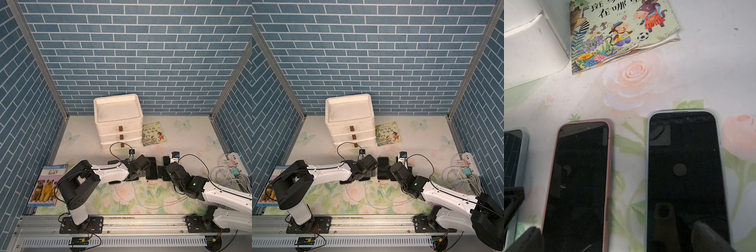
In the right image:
I'm aiming for the pink-cased phone at pixel x=580, y=194: left or right from here? Pretty sure it's left.
What is the projected distance from the fingertips to the pink-cased phone at pixel x=580, y=194 along the approach direction, in meters? A rough figure will do. Close to 0.09 m.
